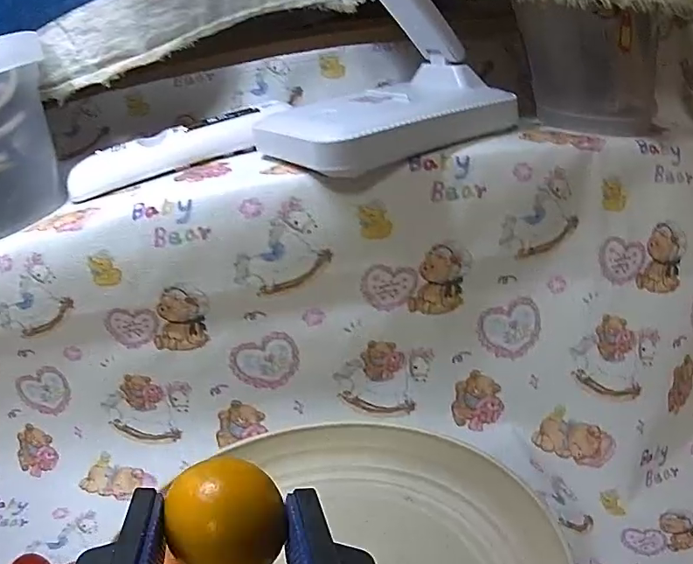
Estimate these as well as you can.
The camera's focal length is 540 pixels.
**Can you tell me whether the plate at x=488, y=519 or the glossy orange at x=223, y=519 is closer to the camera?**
It's the glossy orange.

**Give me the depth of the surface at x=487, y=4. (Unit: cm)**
I'd estimate 32.8 centimeters.

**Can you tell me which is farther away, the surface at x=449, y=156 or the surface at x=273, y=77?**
The surface at x=273, y=77.

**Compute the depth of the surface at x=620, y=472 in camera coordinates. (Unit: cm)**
The depth is 26.1 centimeters.

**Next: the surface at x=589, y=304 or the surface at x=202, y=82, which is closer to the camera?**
The closer one is the surface at x=589, y=304.

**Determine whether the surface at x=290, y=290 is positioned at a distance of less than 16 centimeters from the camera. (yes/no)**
no

